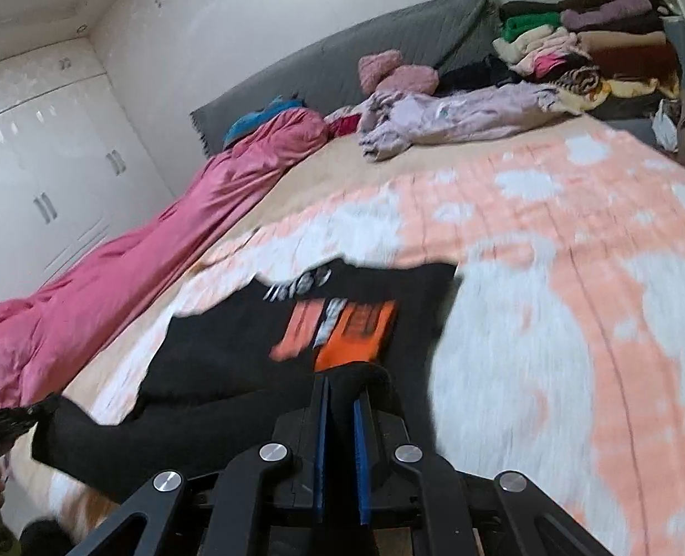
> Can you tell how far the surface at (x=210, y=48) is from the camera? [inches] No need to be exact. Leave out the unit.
80
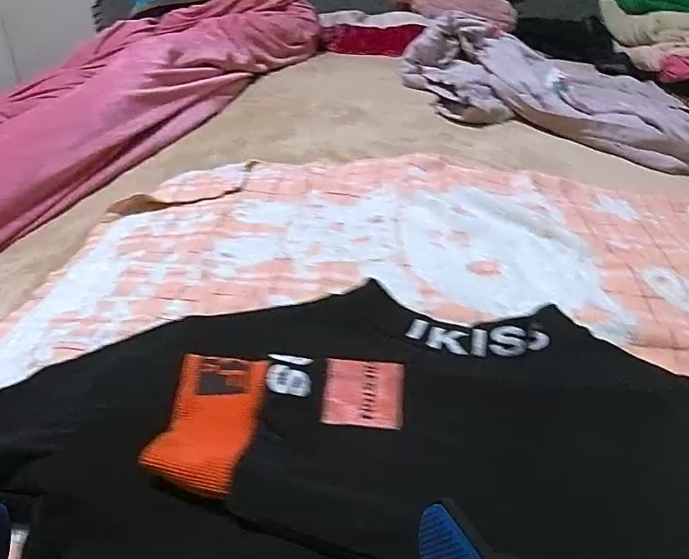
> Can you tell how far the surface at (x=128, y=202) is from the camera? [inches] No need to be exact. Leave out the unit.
22
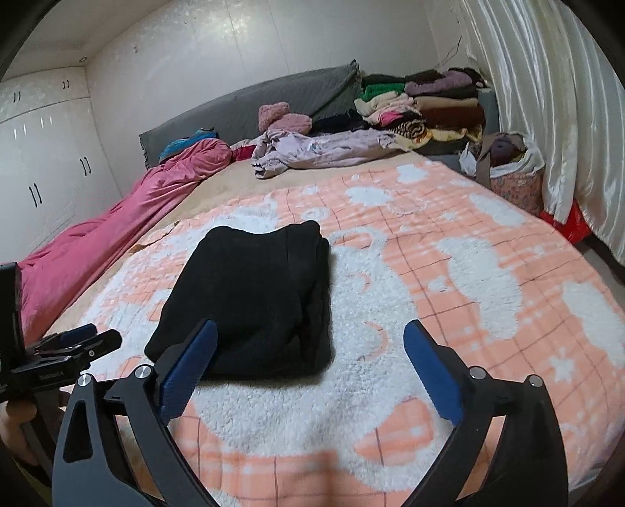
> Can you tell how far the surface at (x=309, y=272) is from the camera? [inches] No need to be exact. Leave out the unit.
10
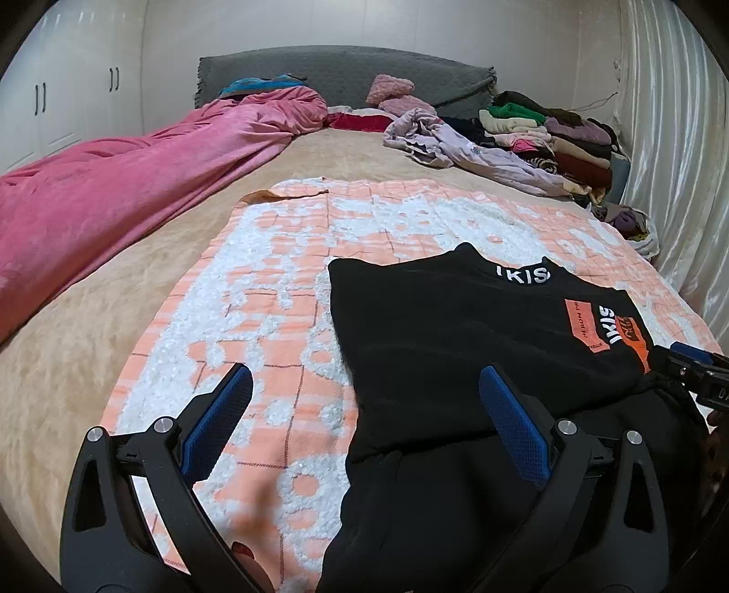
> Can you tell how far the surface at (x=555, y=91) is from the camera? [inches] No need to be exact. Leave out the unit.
60
